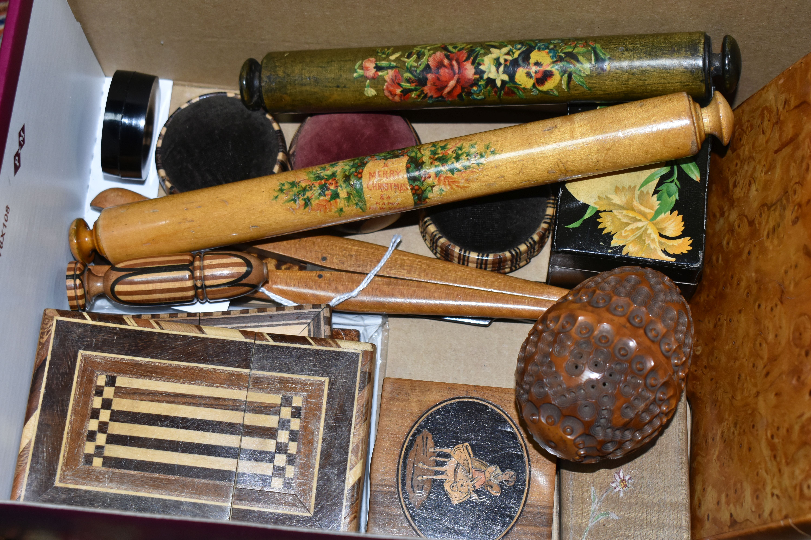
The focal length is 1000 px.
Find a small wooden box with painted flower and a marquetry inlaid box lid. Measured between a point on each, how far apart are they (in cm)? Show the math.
Small wooden box with painted flower: pixel (634, 223), depth ≈ 35.7 cm
Marquetry inlaid box lid: pixel (195, 421), depth ≈ 34.6 cm
Offset across the image ≈ 16.9 cm
Depth offset = 35.7 - 34.6 = 1.1 cm
Distance = sqrt(offset across the image^2 + depth offset^2) = sqrt(16.9^2 + 1.1^2) = 16.9 cm
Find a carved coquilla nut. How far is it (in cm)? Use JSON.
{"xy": [606, 365], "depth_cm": 30.1}
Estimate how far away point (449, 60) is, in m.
0.370
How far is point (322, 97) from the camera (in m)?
0.386
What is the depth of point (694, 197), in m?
0.358
